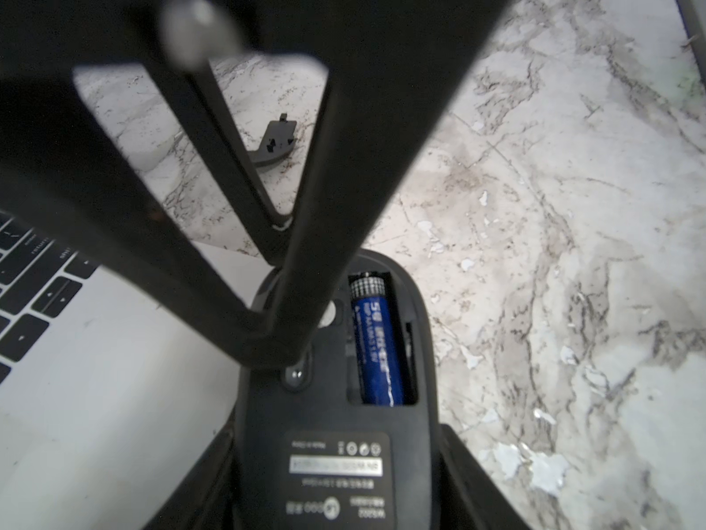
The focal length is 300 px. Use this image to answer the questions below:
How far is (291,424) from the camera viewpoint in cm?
7.6

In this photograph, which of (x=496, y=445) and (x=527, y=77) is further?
(x=527, y=77)

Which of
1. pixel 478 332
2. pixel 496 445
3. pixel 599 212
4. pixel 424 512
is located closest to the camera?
pixel 424 512

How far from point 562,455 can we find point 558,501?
0.042 ft

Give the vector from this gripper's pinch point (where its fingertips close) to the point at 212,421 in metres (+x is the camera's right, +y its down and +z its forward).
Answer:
(-0.042, -0.001, 0.005)

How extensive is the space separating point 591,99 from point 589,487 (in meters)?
0.21

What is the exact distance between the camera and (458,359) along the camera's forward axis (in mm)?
118

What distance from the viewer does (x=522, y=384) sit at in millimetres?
112

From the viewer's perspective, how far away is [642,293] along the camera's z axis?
131 mm

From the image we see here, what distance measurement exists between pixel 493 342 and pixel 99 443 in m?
0.15

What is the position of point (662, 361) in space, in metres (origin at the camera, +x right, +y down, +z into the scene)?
(0.113, 0.033, 0.116)

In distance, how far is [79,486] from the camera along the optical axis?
8.9 cm

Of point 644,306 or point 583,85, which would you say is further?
point 583,85

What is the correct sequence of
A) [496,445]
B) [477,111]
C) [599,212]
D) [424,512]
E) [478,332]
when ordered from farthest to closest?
[477,111], [599,212], [478,332], [496,445], [424,512]

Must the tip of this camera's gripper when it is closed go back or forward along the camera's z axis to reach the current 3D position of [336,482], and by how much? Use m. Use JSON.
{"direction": "back", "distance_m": 0.023}

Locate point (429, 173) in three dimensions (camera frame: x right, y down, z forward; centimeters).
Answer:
(4.2, -4.8, 17.3)

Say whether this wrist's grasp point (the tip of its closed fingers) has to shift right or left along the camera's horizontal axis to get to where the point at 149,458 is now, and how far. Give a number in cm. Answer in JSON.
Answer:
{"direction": "left", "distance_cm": 6.1}

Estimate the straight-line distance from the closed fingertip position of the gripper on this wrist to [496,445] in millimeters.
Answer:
55

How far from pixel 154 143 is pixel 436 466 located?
23.6cm

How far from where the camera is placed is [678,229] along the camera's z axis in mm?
148

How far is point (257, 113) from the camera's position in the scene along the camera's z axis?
0.689ft

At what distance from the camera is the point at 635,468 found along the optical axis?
99 millimetres

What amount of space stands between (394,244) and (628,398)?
3.91 inches

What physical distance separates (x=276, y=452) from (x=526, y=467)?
0.08 m

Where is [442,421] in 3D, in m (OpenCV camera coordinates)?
(0.031, 0.051, 0.106)

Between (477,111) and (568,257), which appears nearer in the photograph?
(568,257)

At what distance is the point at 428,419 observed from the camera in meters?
0.08
